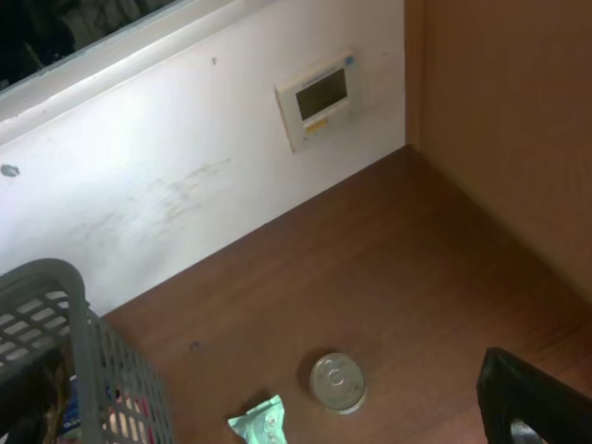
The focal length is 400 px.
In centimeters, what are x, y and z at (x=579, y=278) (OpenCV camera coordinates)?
(38.6, 7.7, 56.2)

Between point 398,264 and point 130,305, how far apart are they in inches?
18.64

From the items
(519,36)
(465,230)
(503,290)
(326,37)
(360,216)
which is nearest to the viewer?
(519,36)

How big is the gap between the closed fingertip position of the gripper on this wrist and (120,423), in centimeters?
36.1

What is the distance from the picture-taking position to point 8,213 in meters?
0.485

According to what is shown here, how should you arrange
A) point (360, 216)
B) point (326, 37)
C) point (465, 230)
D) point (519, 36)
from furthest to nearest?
1. point (360, 216)
2. point (465, 230)
3. point (326, 37)
4. point (519, 36)

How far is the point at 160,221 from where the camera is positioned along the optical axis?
2.026ft

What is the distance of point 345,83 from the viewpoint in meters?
0.599

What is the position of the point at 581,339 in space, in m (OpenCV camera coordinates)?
(0.375, 0.155, 0.542)

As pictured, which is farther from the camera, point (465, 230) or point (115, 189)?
point (465, 230)

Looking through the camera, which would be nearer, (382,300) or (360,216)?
(382,300)

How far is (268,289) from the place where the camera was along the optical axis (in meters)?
0.672

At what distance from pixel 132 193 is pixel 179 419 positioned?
1.107 feet

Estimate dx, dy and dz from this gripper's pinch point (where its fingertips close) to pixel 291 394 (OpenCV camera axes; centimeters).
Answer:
(-0.2, 21.1, 47.6)

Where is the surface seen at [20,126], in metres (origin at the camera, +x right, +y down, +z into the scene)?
(-0.298, -0.103, 0.414)

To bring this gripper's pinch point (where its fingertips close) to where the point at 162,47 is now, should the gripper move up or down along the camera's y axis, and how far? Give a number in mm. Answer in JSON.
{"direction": "up", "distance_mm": 224}

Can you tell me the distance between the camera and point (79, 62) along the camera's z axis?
0.424 metres

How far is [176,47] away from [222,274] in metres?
0.394

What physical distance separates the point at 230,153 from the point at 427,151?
0.373m

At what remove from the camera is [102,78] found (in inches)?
16.54

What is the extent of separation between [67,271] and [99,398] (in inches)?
5.81

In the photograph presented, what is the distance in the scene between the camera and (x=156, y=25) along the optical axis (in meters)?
0.426

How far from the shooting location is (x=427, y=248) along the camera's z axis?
65.9cm

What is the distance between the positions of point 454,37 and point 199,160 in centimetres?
38.2

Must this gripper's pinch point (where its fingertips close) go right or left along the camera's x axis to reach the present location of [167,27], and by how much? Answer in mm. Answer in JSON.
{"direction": "left", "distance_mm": 135}

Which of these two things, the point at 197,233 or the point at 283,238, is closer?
the point at 197,233

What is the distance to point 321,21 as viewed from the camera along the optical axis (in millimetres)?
508
